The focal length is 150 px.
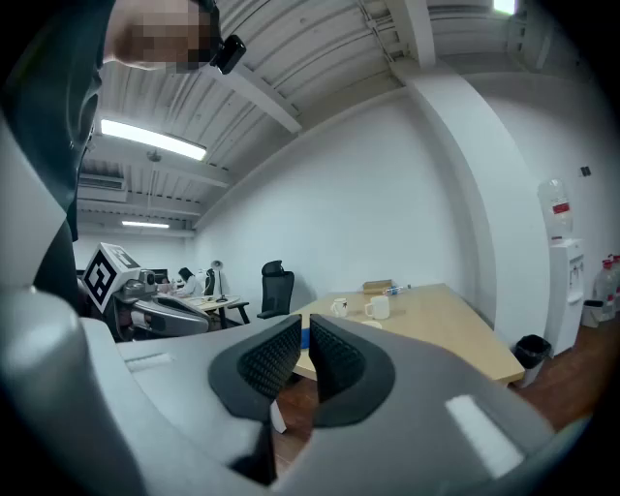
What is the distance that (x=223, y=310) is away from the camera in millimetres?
1563

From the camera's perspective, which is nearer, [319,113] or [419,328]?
[419,328]

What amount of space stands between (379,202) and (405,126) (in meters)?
0.802

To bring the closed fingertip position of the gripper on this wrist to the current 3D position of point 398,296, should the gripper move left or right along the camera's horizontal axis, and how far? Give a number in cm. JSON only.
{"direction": "right", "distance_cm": 59.8}

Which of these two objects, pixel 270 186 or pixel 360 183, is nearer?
pixel 360 183

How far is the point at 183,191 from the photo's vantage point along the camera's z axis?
105.79 inches

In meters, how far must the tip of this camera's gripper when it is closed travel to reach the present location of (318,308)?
0.944

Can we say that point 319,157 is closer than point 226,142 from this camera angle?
Yes

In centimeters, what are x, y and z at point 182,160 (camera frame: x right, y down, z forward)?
(-199.7, -132.4, 168.8)

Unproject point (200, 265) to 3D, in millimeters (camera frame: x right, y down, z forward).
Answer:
(-3172, 639, 3661)

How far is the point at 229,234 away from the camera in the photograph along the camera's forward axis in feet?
8.353

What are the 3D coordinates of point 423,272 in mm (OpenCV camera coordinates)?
(874, 219, 937)

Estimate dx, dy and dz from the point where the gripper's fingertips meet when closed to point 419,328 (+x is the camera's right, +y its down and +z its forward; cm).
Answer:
(42.4, 26.7, 32.0)

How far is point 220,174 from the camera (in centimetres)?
228.9

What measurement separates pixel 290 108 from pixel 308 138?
1.465ft

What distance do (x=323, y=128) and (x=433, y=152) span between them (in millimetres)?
1180

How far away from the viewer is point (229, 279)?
99.27 inches

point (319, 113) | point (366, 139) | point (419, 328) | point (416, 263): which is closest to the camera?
point (419, 328)

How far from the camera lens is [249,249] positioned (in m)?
2.137

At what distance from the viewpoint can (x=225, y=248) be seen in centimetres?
263.6

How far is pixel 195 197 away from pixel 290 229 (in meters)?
3.151

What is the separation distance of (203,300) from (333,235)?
1652 millimetres

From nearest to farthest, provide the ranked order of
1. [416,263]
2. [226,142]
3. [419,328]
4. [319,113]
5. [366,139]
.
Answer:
[419,328] → [416,263] → [366,139] → [319,113] → [226,142]

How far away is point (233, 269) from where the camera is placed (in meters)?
2.409

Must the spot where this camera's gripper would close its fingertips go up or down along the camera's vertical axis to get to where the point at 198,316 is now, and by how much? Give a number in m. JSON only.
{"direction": "down", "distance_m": 0.042}

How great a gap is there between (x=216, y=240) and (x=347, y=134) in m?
3.110

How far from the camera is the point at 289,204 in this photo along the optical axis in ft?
5.619
